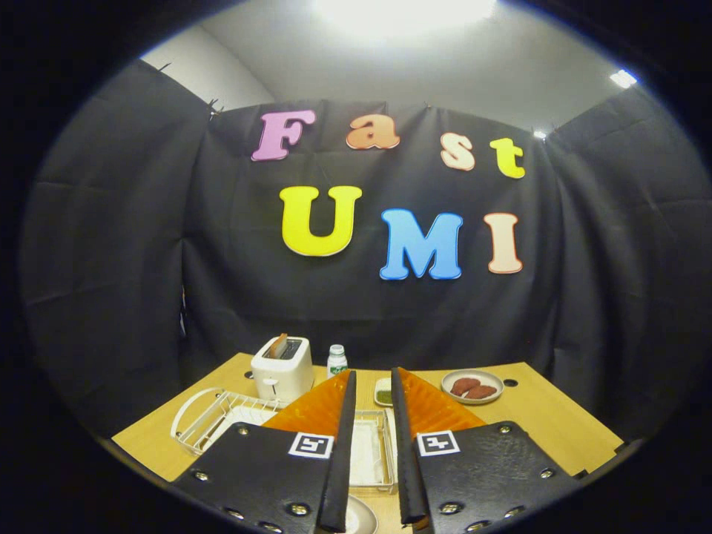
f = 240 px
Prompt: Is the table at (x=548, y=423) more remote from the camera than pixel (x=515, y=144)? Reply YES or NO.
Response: NO

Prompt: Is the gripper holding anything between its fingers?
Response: No, the gripper doesn't appear to be holding anything.

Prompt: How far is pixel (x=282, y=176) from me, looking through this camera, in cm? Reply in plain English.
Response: Depth: 91.9 centimetres.

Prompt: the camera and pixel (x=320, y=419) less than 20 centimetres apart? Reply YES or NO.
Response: YES

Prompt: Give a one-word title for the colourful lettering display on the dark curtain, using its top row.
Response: Fast

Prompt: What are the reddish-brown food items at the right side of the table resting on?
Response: They are resting on a round plate.

